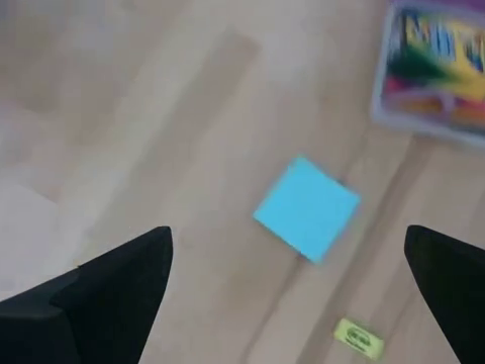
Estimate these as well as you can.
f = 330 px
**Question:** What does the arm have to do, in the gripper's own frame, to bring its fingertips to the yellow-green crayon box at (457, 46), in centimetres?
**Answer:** right: 18.7, then up: 7.6, then forward: 26.0

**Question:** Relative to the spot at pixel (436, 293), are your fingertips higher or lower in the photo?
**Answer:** higher

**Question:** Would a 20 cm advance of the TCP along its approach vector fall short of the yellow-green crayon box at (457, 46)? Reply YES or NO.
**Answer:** YES

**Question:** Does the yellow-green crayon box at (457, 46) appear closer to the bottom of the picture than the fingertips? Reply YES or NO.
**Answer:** NO

